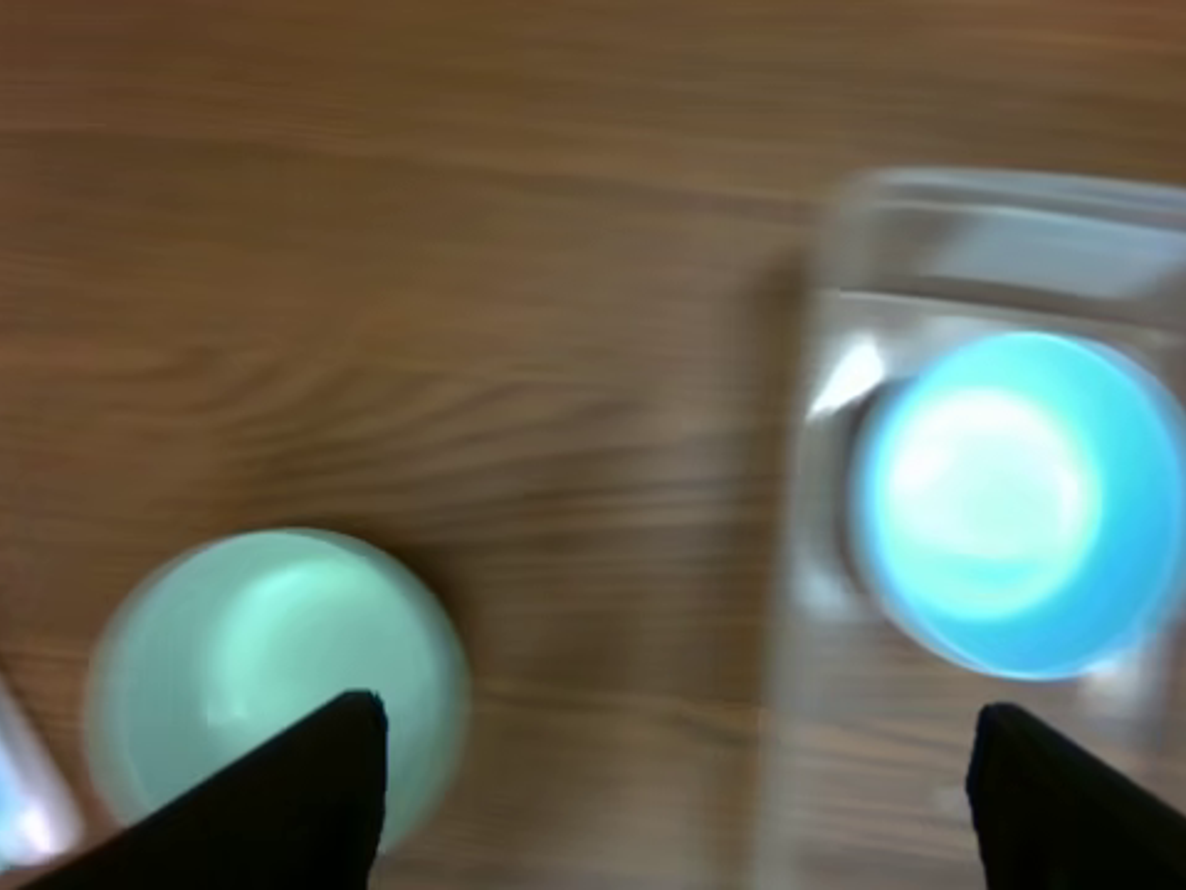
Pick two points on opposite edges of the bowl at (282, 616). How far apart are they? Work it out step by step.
Physical span ≈ 14.8 cm
Edges: (94, 663), (465, 701)
Apparent span = √((465 - 94)² + (701 - 663)²) = 373 px
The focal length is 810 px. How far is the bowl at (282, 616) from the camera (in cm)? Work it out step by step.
Depth = focal length × physical span / apparent span = 810 × 14.8 / 373 = 32.1 cm
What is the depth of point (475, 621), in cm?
32.4
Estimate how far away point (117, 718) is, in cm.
26.9
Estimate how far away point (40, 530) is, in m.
0.318
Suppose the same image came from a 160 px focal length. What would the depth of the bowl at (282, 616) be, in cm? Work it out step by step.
Depth = focal length × physical span / apparent span = 160 × 14.8 / 373 = 6.3 cm
